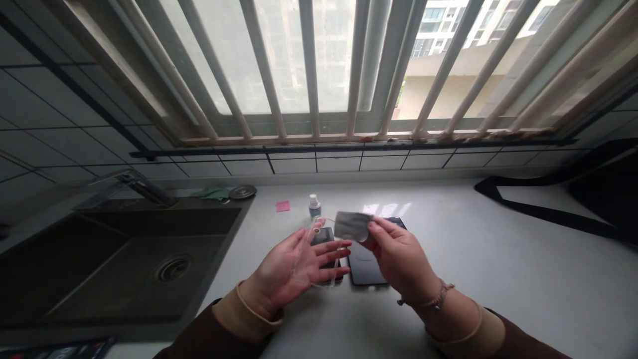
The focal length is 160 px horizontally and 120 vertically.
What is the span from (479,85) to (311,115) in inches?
16.29

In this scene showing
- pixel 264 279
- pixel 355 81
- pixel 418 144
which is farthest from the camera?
pixel 418 144

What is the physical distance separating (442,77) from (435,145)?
0.23 meters

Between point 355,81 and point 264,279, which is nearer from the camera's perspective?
point 264,279

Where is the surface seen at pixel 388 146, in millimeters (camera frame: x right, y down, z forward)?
(201, -138, 495)

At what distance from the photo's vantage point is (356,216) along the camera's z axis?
0.941 ft

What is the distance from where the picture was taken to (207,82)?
442.8 cm

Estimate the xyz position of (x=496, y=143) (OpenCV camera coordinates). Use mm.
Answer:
(534, -153, 493)

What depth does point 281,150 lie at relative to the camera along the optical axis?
1.610 ft

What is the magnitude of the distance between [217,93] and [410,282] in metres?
7.72

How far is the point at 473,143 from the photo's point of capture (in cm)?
49.2

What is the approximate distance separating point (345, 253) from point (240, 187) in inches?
17.32

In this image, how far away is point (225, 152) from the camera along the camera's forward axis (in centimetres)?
48.4

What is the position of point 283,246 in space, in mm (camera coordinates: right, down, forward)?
(-65, 142, 256)

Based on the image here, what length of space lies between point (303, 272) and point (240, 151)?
0.45m

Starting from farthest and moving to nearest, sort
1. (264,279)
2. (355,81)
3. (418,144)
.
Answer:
(418,144), (355,81), (264,279)

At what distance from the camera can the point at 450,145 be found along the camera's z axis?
0.50 metres

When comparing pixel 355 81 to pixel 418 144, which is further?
pixel 418 144

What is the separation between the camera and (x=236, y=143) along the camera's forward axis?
18.57 inches

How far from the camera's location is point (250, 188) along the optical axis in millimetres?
554

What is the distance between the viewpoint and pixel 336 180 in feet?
1.91

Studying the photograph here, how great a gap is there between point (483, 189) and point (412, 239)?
484 mm
